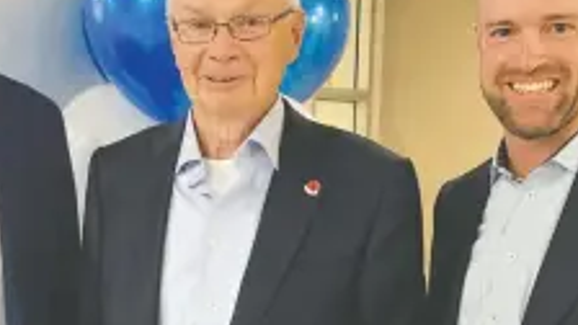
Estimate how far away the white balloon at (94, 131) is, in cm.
222.9
